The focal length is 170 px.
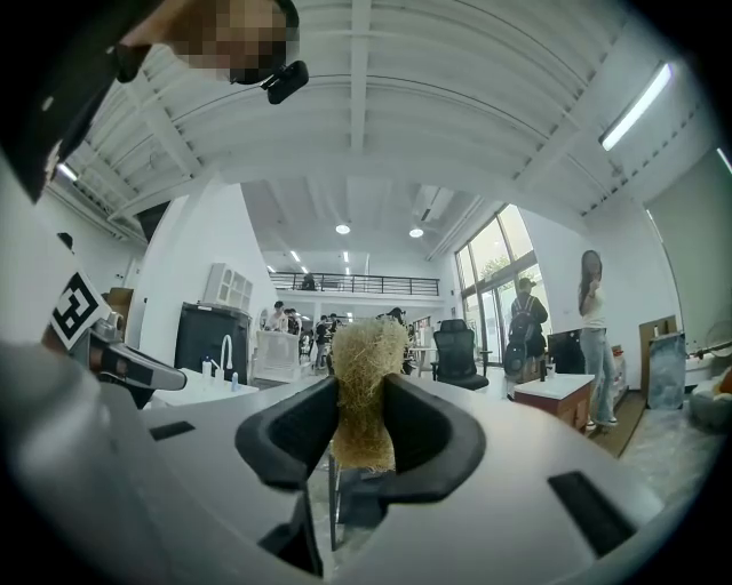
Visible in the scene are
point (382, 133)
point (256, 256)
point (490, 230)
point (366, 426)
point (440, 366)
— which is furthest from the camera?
point (490, 230)

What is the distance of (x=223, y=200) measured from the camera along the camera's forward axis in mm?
2199

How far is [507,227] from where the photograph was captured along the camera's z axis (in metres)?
3.896

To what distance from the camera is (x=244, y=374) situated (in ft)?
4.501

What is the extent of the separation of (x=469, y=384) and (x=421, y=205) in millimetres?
5370

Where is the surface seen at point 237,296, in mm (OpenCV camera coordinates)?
(-2338, 132, 2761)

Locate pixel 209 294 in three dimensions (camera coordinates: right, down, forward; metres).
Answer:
(-2.399, 0.076, 2.156)

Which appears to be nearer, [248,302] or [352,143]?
[352,143]

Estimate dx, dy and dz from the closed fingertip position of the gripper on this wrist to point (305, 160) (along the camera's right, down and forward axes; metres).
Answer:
(-0.536, -1.244, 1.232)

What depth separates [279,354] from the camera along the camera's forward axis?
155.9 centimetres

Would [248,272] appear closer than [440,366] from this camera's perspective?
No

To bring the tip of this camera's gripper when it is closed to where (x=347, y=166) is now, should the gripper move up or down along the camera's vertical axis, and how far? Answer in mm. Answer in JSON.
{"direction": "up", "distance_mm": 1168}

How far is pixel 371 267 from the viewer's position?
7.338 meters

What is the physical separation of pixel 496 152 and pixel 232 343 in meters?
3.106

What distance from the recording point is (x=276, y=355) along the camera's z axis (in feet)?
5.102

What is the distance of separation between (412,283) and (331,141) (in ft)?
20.805

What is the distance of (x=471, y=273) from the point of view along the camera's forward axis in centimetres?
558.2

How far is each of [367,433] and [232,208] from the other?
3.735m

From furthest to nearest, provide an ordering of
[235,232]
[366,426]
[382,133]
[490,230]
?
[490,230], [235,232], [382,133], [366,426]

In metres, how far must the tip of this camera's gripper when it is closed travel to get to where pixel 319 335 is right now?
4.871

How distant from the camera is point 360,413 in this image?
8.7cm

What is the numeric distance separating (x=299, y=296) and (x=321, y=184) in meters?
4.216

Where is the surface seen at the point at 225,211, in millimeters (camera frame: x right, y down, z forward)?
(-2359, -1317, 2332)

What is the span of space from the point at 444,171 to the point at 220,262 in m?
3.410

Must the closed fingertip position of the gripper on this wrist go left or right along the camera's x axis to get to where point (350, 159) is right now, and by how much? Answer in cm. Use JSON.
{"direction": "left", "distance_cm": 12.3}

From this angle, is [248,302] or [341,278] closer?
[248,302]

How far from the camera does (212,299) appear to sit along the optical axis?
2.149 meters
